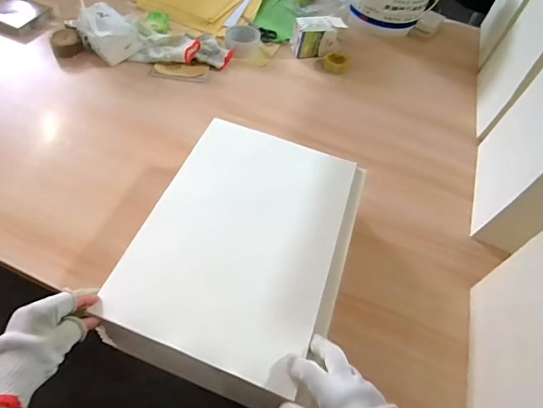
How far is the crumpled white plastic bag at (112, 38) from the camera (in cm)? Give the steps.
Edge pixels: (84, 8), (133, 55)
Actual size ≈ 16.2 cm
Size in pixels = √((133 - 84)² + (55 - 8)²) = 68 px
Focal length ≈ 390 px
Depth = focal length × actual size / size in pixels = 390 × 16.2 / 68 = 92.9 cm
